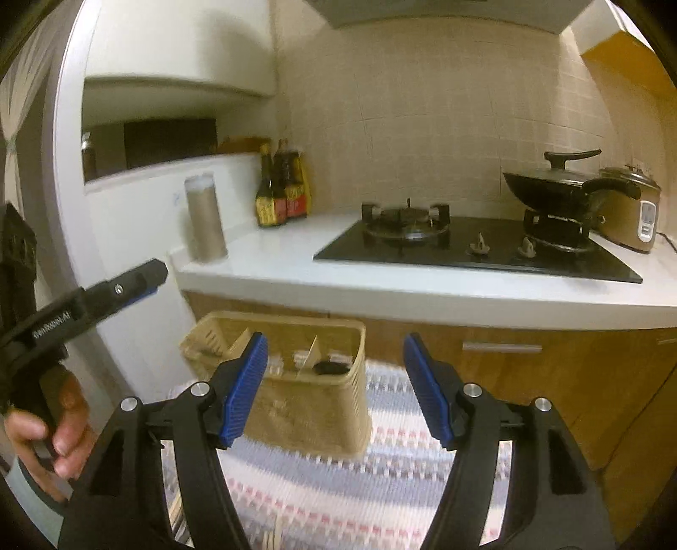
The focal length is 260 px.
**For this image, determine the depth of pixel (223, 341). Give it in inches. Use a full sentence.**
Pixel (223, 341) sits 11.3 in from the camera.

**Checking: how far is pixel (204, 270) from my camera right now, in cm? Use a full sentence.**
The camera sees pixel (204, 270) at a depth of 51.4 cm.

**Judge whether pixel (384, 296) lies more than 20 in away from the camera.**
No

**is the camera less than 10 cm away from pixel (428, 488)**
No

